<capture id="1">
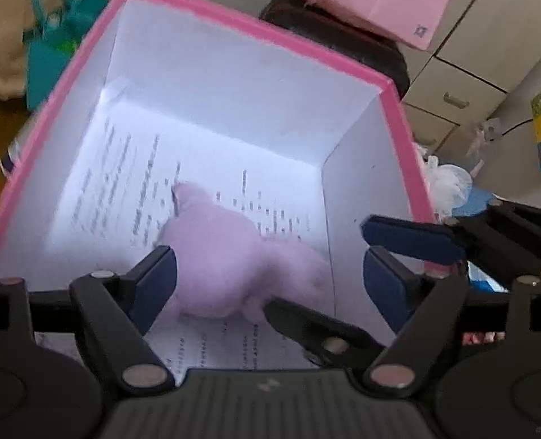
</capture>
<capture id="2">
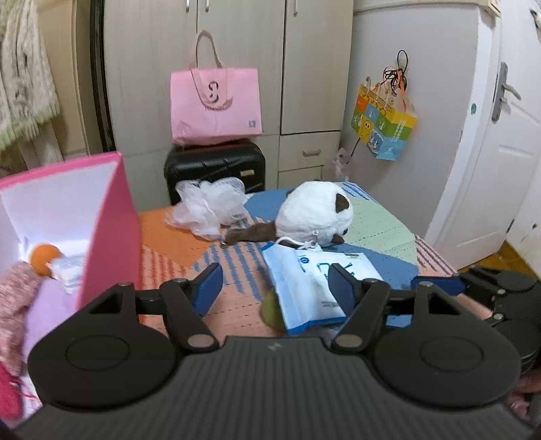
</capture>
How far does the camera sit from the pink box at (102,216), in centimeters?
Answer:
14.5 centimetres
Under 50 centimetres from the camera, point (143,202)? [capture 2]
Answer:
no
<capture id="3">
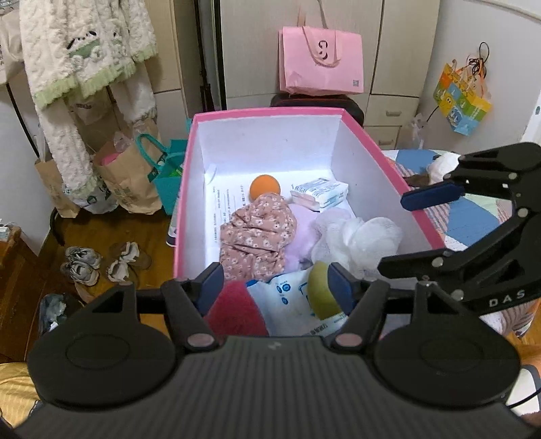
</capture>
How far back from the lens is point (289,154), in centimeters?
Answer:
36.4 centimetres
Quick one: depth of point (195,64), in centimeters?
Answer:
103.1 centimetres
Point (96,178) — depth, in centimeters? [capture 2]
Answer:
22.9 centimetres
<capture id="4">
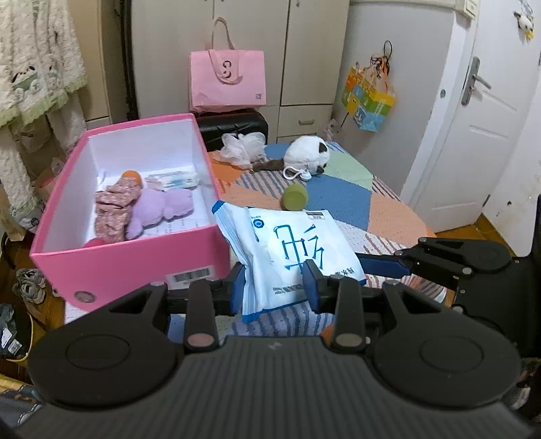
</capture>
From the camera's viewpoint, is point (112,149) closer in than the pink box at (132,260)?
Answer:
no
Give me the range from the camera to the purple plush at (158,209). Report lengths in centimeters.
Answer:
32.9 centimetres
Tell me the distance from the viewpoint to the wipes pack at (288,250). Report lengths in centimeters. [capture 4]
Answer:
18.4 centimetres
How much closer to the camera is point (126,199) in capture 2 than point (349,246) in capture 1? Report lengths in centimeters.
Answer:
5.9 centimetres
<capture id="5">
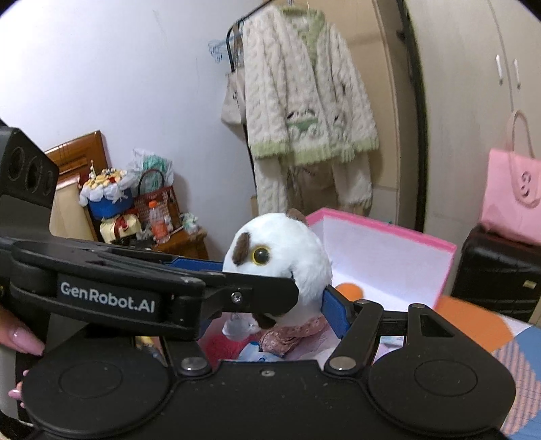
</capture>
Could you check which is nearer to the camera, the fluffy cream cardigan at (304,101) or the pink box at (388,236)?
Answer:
the pink box
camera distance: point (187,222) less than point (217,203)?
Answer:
yes
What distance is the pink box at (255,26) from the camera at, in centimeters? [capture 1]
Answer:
25.9 centimetres
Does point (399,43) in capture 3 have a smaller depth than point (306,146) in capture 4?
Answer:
no
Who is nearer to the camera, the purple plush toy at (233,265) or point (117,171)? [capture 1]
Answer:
the purple plush toy at (233,265)
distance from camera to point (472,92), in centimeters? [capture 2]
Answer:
51.0 centimetres
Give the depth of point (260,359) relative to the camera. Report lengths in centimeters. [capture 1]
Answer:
25.2 centimetres
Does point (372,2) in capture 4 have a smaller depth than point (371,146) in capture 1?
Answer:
no
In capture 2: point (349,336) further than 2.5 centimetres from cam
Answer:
yes
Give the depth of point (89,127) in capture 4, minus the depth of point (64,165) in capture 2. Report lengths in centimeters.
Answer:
77.1 centimetres
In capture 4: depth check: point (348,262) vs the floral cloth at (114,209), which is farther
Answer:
the floral cloth at (114,209)
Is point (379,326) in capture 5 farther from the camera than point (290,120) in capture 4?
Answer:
no
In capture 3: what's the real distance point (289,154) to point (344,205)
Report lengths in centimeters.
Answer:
10.8 centimetres
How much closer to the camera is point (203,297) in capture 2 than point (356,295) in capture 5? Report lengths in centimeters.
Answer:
19.4 centimetres
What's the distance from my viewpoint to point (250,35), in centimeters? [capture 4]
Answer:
93.4 centimetres
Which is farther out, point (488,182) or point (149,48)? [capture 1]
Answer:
point (488,182)
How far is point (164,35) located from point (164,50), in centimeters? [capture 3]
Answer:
7.0 centimetres
